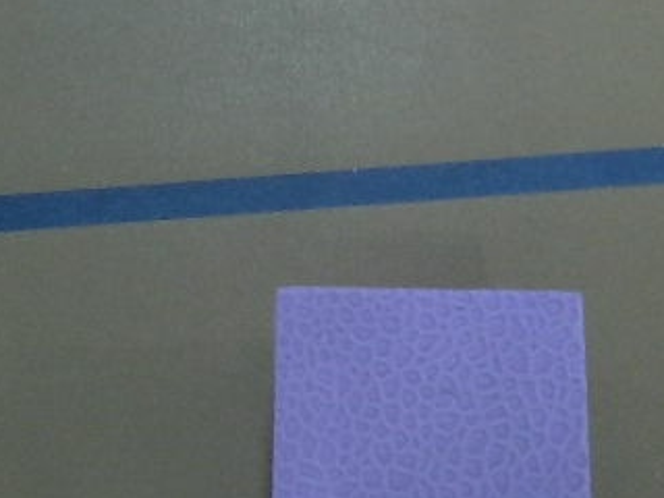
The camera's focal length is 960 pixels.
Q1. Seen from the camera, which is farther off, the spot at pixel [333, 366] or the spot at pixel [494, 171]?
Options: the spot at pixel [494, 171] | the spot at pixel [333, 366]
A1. the spot at pixel [494, 171]

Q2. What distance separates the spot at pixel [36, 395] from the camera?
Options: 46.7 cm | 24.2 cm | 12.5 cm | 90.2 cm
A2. 24.2 cm

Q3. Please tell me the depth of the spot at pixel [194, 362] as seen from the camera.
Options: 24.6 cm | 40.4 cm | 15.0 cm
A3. 24.6 cm

